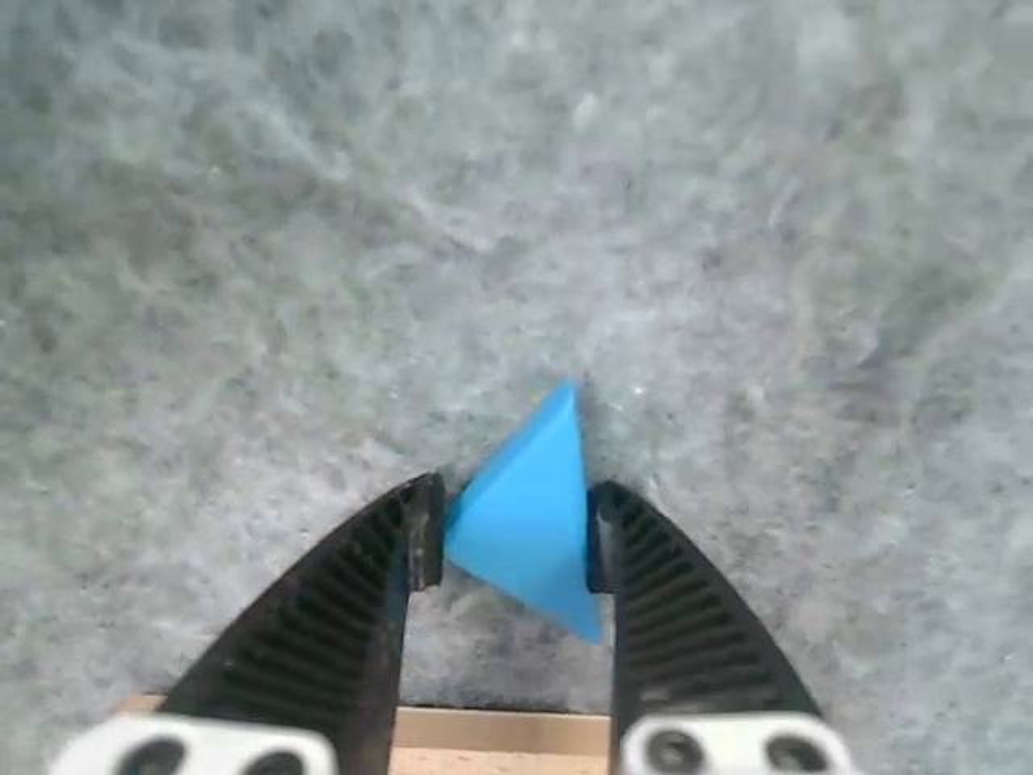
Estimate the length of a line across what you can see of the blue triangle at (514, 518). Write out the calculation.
Physical size ≈ 2.3 cm
Endpoints: (446, 525), (588, 512)
Size in the image = √((588 - 446)² + (525 - 512)²) = 143 px
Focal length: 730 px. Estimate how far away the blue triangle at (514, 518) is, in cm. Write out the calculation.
Depth = focal length × physical size / size in the image = 730 × 2.3 / 143 = 11.7 cm
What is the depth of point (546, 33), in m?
0.09
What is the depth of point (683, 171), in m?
0.10
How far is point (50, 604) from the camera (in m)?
0.13
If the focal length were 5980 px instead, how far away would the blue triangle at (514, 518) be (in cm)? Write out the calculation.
Depth = focal length × physical size / size in the image = 5980 × 2.3 / 143 = 96.2 cm
